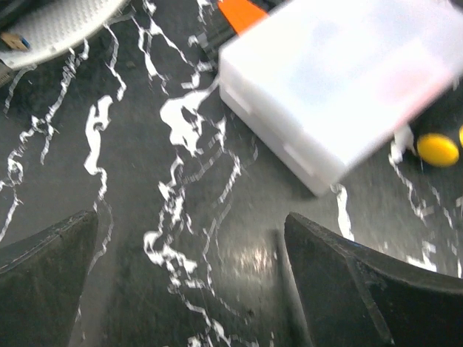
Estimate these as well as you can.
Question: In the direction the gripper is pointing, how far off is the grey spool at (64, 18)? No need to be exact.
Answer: Roughly 6 inches

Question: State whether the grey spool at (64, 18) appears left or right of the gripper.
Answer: Left

